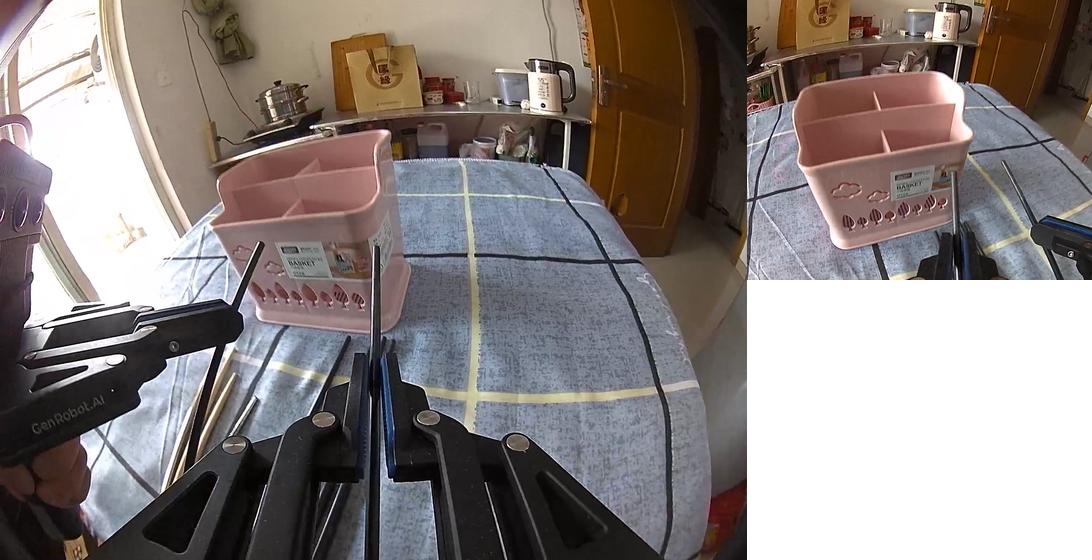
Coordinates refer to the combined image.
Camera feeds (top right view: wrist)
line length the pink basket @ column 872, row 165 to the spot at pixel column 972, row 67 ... 133 cm
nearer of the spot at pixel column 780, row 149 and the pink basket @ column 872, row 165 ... The pink basket @ column 872, row 165
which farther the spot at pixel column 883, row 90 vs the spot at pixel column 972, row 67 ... The spot at pixel column 972, row 67
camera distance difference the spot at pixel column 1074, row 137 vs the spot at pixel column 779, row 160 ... 158 cm
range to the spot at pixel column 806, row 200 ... 25 cm
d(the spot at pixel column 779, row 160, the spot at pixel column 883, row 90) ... 22 cm
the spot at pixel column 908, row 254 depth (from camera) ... 20 cm
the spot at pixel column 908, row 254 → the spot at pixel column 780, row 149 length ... 29 cm
